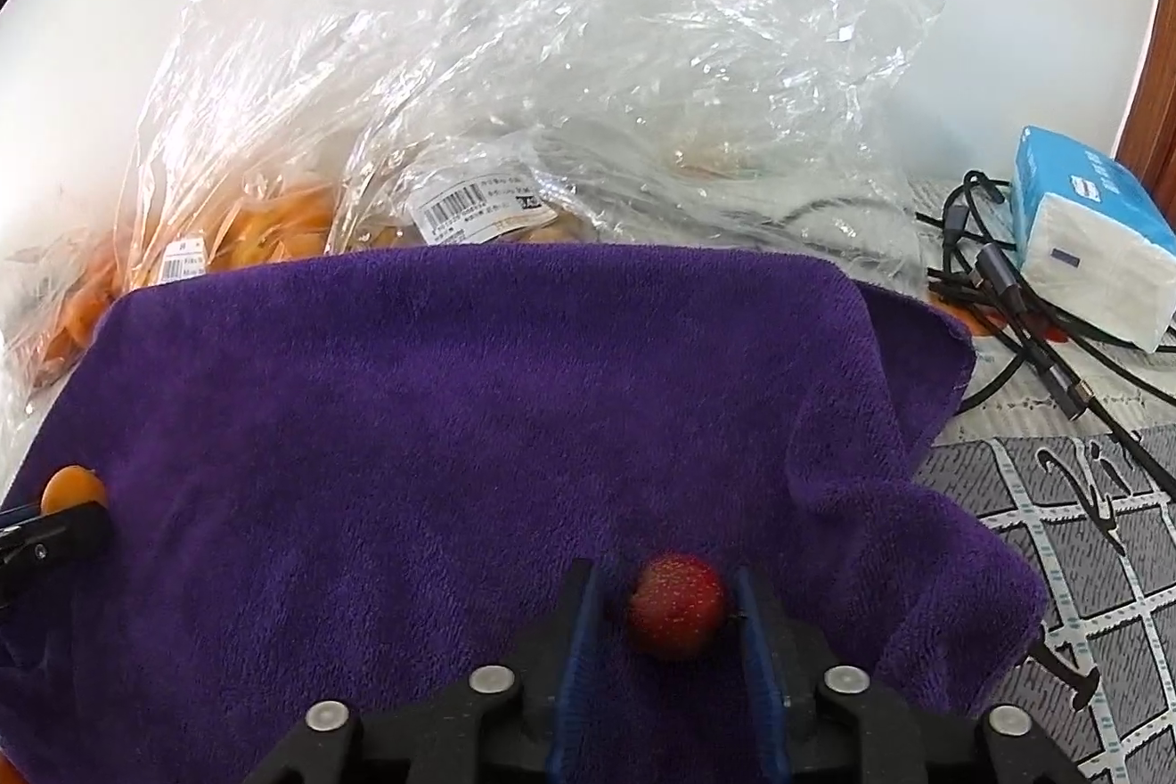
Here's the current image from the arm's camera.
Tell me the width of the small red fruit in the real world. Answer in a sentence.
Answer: I'd estimate 0.020 m.
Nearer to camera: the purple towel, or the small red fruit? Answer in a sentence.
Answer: I'd say the small red fruit.
